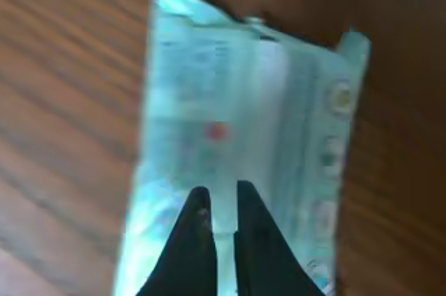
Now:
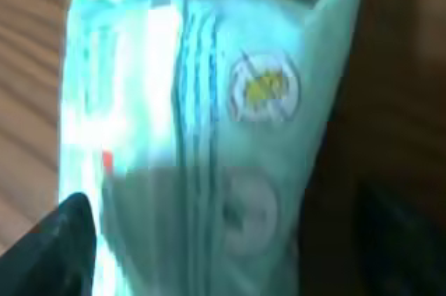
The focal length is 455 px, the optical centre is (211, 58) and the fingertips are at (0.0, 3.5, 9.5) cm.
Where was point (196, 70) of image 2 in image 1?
[299, 83]
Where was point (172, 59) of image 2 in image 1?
[284, 75]
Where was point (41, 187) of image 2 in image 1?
[77, 150]
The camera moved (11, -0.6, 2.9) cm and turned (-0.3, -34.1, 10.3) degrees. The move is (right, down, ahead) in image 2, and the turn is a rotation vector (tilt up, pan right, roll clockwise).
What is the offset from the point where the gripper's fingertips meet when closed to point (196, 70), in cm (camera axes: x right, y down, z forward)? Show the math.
In image 1: (299, 83)
Lens distortion: small
Without the rotation = (299, 83) rotated by (0.3, 34.1, -10.3) degrees = (670, 36)
Parallax in x = 670 - 196 = 474 px
Pixels from centre = 670 - 211 = 459 px
Depth = (focal length * move right - pixels from centre * move ahead) / parallax = (455 * 11 - 459 * 2.9) / 474 = (5005 - 1331.1) / 474 = 3673.9 / 474 = 7.8 cm
Right of the camera = (x - centre x) * depth / focal length = (196 - 211) * 7.8 / 455 = -0.3 cm
Down from the camera = (y - centre y) * depth / focal length = (70 - 58) * 7.8 / 455 = 0.2 cm
Offset = (right, down, depth) - fingertips = (-0.3, 0.2, 7.8) - (0.0, 3.5, 9.5) = (-0.3, -3.3, -1.7) cm
Would closing now pinch that exact spot? no
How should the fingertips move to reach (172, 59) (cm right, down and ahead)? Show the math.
In image 1: (284, 75)
Lens distortion: small
Without the rotation = (284, 75) rotated by (0.3, 34.1, -10.3) degrees = (639, 29)
Parallax in x = 639 - 172 = 467 px
Pixels from centre = 639 - 211 = 428 px
Depth = (focal length * move right - pixels from centre * move ahead) / parallax = (455 * 11 - 428 * 2.9) / 467 = (5005 - 1241.2) / 467 = 3763.8 / 467 = 8.1 cm
Right of the camera = (x - centre x) * depth / focal length = (172 - 211) * 8.1 / 455 = -0.7 cm
Down from the camera = (y - centre y) * depth / focal length = (59 - 58) * 8.1 / 455 = 0.0 cm
Offset = (right, down, depth) - fingertips = (-0.7, 0.0, 8.1) - (0.0, 3.5, 9.5) = (-0.7, -3.5, -1.4) cm
Would closing now pinch that exact spot? no
